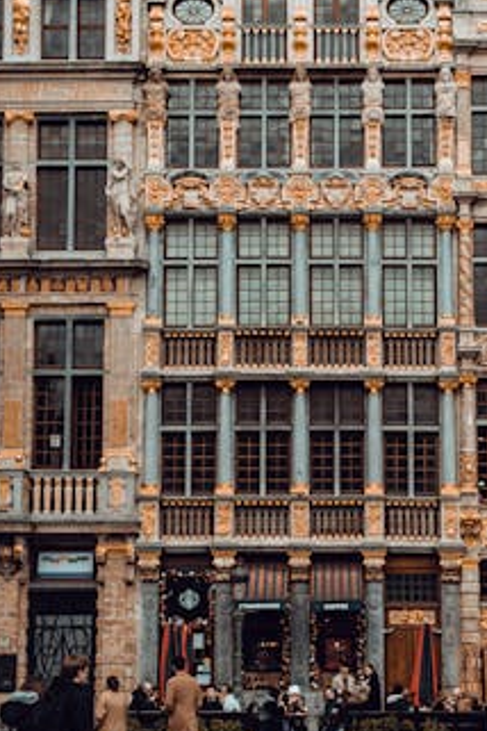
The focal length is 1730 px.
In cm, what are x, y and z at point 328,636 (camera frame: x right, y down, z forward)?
(182, 576, 3689)

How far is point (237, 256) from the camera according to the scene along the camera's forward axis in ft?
125

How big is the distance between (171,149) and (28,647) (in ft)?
36.9

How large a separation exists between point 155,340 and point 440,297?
6.23 meters

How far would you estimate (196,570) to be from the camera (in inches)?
1458

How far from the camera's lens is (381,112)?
38.2 metres

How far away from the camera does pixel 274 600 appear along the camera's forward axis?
36395 mm

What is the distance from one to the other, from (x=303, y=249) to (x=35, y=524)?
8243 mm

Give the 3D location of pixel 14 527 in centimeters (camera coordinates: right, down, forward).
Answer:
(-472, 334, 3614)

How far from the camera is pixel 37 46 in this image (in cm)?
3869

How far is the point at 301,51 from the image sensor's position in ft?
126

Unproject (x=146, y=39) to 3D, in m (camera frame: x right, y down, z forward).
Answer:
(-2.16, -7.27, 38.81)

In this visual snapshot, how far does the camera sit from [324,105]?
38532 millimetres

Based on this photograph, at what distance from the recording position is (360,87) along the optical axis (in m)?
38.5

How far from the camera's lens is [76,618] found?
1456 inches

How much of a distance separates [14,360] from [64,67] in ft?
21.6

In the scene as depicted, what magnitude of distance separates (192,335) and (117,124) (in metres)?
4.98

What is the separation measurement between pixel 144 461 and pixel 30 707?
21.9m
